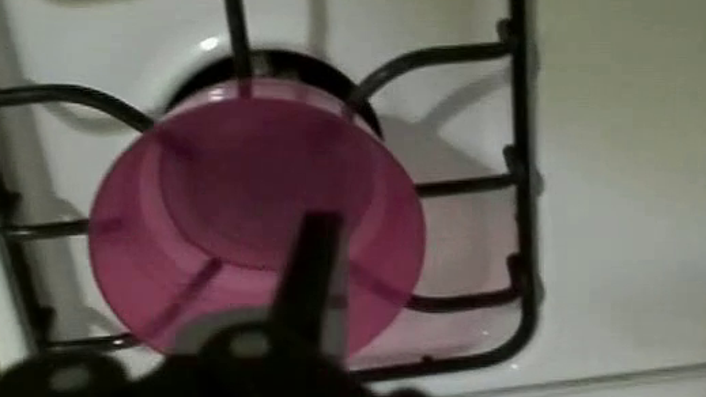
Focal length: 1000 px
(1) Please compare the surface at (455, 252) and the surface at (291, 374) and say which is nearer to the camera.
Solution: The nearer to the camera, of the surface at (455, 252) and the surface at (291, 374), is the surface at (291, 374).
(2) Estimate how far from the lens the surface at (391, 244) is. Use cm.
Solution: Relative to the camera, the surface at (391, 244) sits at a depth of 39.0 centimeters.
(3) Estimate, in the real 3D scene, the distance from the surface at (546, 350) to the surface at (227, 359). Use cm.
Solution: Straight-line distance, the surface at (546, 350) to the surface at (227, 359): 40.0 centimeters.
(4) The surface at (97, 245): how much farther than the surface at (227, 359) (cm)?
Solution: Depth-wise, the surface at (97, 245) exceeds the surface at (227, 359) by 27.6 centimeters.
